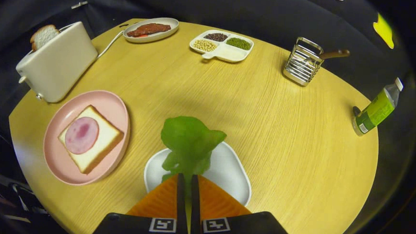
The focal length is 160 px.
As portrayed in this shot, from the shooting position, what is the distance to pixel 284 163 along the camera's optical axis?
9.05 inches

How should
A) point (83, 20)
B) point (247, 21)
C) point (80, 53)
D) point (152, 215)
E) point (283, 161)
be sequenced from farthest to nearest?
point (83, 20)
point (247, 21)
point (80, 53)
point (283, 161)
point (152, 215)

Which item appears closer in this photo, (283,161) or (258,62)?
(283,161)

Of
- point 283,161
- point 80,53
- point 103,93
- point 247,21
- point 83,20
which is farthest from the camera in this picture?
point 83,20

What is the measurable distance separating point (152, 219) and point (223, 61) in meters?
0.386

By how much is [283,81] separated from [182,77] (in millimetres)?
238

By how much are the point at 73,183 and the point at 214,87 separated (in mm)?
337

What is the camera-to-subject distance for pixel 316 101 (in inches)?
12.19

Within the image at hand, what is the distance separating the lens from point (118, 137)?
220 mm

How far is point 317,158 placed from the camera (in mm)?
232

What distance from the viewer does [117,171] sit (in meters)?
0.209

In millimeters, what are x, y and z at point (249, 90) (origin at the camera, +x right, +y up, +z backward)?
(88, 63, -317)

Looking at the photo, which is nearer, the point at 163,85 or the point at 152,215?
the point at 152,215

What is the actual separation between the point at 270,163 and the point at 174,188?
174 millimetres

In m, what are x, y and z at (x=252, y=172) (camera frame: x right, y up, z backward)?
(0.071, -0.098, -0.221)

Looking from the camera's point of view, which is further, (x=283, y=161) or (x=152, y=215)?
(x=283, y=161)

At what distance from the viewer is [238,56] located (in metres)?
0.365

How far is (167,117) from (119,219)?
0.227 metres

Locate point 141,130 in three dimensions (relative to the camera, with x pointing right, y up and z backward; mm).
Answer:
(-115, -28, -255)

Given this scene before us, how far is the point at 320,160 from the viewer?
0.230m

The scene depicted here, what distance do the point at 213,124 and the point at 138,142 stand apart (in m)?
0.133

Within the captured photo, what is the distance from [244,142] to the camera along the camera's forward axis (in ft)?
0.825

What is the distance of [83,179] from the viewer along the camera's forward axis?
17.9cm
